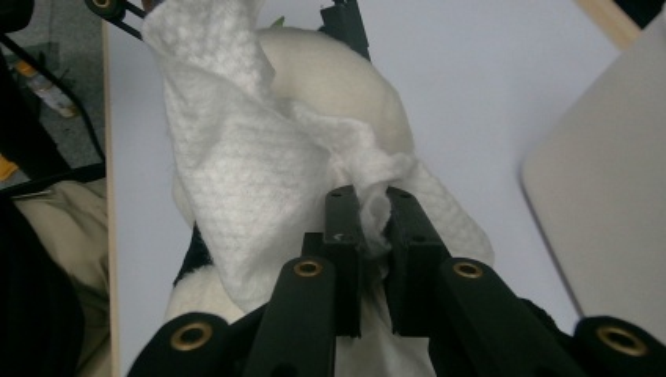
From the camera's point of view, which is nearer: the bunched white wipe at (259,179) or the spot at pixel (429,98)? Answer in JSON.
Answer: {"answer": "bunched white wipe at (259,179)"}
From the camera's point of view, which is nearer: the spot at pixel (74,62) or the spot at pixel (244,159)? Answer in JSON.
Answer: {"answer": "spot at pixel (244,159)"}
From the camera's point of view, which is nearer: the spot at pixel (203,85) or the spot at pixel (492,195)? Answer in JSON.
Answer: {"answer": "spot at pixel (203,85)"}
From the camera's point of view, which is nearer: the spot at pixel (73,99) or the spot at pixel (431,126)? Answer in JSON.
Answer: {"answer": "spot at pixel (431,126)"}
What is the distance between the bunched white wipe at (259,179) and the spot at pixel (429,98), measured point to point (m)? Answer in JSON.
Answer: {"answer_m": 0.258}
